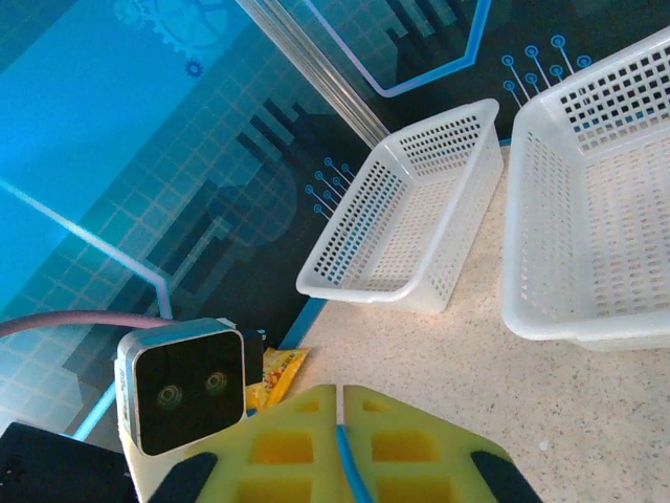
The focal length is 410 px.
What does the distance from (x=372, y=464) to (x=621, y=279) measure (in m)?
0.44

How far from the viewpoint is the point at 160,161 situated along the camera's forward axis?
0.68 m

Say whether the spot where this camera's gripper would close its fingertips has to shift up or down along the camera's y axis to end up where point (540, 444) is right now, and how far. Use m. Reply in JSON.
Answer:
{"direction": "down", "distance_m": 0.138}

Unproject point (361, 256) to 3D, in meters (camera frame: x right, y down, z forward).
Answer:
(0.044, 0.001, 0.721)

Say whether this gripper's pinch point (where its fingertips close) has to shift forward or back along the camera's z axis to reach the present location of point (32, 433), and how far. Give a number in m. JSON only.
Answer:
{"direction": "forward", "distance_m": 0.103}

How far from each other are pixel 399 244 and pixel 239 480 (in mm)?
660

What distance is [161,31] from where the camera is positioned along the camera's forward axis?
0.67m

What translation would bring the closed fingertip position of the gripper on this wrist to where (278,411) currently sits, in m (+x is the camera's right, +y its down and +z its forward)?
(-0.012, -0.005, -0.015)

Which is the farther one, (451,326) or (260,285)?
(260,285)

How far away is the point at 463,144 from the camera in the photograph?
2.193ft

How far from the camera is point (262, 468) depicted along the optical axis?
6.0 cm

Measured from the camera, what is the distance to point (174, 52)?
679 mm

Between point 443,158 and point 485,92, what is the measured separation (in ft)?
0.40

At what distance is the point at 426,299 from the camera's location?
51.1 cm

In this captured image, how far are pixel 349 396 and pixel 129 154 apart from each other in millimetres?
689

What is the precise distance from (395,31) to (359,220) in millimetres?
311

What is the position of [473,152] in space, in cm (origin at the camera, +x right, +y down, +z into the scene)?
(18.1, -13.6, 54.0)

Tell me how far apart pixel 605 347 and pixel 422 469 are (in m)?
0.38

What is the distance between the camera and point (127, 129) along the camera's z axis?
2.131 feet

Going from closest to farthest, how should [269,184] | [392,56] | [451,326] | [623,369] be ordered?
[623,369]
[451,326]
[392,56]
[269,184]

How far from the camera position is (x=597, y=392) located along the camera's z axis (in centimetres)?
36.4

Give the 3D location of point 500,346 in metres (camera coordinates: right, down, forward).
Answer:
(0.185, 0.102, 0.460)

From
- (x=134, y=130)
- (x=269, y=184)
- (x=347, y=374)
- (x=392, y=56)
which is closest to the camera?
(x=347, y=374)

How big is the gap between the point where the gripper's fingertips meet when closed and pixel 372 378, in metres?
0.50

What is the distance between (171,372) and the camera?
0.486 feet

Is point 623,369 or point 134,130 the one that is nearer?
point 623,369

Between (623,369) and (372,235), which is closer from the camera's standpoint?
(623,369)
